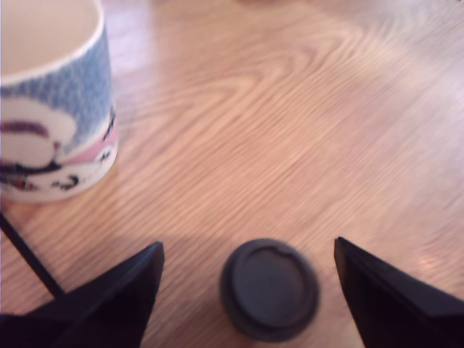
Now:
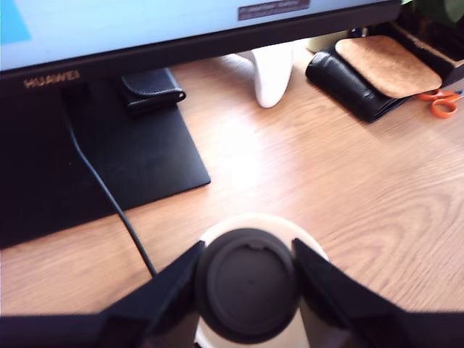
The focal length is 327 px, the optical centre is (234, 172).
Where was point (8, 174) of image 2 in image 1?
out of view
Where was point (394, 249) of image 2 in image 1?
[249, 91]
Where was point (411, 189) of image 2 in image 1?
[275, 44]
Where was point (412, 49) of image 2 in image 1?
out of view
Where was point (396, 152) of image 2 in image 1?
[262, 16]
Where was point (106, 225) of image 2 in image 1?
out of view
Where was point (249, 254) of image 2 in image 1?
moved
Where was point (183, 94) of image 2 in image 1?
out of view
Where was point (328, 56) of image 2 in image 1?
out of view
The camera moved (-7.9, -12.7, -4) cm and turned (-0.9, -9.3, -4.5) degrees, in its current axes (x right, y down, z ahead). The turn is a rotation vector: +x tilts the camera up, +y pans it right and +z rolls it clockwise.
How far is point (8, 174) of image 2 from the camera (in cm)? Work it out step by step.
In image 1: out of view, so can't triangulate
Depth ≈ 29.6 cm
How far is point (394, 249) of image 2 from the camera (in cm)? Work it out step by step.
In image 1: (249, 91)
Lens distortion: small
With the camera's turn undone = (249, 91) rotated by (0.9, 9.3, 4.5) degrees = (310, 87)
Disparity in y = 87 − 249 = -162 px
Pixels from centre = 87 − 172 = -85 px
Depth = (focal length × move down − pixels from centre × move ahead) ÷ disparity = (327 × (-12.7) − (-85) × (-4)) ÷ (-162) = (-4152.9 − 340) ÷ (-162) = -4492.9 ÷ (-162) = 27.7 cm
